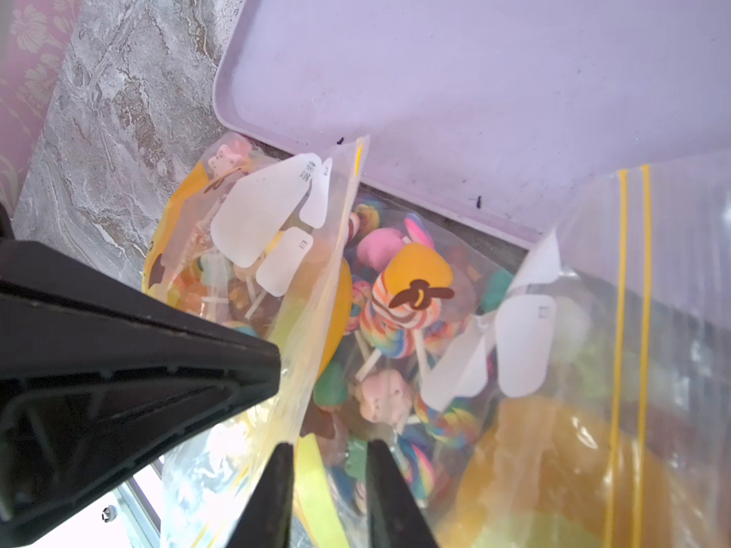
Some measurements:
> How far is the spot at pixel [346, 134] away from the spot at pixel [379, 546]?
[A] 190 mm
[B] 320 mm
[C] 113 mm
[A]
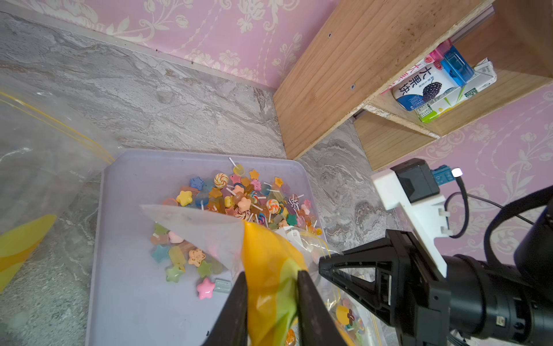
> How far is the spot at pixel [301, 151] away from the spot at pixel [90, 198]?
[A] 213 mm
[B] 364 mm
[B]
